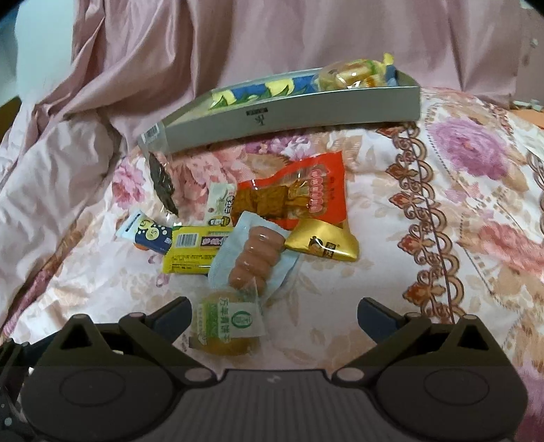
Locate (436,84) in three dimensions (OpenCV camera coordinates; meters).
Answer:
(0.366, -0.315, 0.439)

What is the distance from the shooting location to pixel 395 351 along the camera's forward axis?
6.1 centimetres

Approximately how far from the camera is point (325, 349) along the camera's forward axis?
161mm

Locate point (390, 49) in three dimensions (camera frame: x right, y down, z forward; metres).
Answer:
(0.249, -0.372, 0.420)

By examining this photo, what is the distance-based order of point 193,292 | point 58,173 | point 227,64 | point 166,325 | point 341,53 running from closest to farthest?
point 166,325 < point 193,292 < point 58,173 < point 341,53 < point 227,64

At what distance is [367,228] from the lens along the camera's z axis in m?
0.225

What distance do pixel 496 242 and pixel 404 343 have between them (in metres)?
0.178

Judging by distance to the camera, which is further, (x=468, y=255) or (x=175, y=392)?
(x=468, y=255)

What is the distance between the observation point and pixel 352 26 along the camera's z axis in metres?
0.395

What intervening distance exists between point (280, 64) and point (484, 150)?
1.483 ft

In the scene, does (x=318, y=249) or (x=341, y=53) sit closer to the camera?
(x=318, y=249)

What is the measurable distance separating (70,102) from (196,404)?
540mm

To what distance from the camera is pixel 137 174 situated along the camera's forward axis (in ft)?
1.243

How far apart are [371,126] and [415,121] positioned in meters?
0.046

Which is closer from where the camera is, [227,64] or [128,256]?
[128,256]

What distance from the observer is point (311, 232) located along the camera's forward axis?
0.220 metres

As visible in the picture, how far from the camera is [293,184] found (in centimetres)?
26.6

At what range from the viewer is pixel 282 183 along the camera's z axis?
0.274 m

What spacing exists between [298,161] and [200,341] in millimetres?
199

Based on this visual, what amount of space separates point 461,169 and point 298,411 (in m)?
0.261

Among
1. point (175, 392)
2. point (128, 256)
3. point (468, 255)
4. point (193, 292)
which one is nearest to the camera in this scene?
point (175, 392)

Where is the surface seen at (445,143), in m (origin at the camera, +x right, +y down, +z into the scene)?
(0.172, -0.080, 0.208)

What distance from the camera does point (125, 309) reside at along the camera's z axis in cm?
23.3
